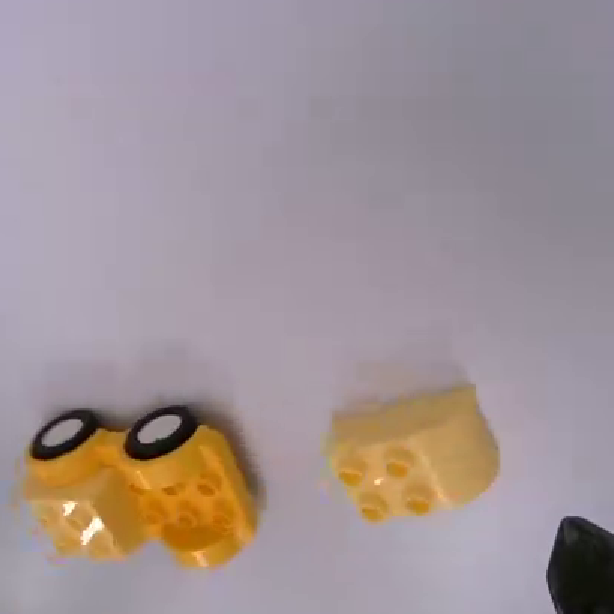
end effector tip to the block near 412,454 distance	0.093 m
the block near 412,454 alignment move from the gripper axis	0.044 m right, then 0.034 m down
